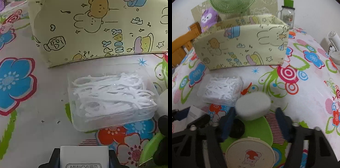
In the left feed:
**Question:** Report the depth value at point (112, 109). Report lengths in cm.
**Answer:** Approximately 12.4 cm.

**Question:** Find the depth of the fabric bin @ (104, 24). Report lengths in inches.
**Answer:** Approximately 5.6 in.

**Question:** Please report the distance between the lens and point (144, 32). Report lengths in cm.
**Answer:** Approximately 16.0 cm.

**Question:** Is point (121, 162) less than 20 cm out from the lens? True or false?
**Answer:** True.

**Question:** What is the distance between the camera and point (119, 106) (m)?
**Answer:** Approximately 0.126 m.

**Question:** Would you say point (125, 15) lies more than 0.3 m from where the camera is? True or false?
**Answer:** False.

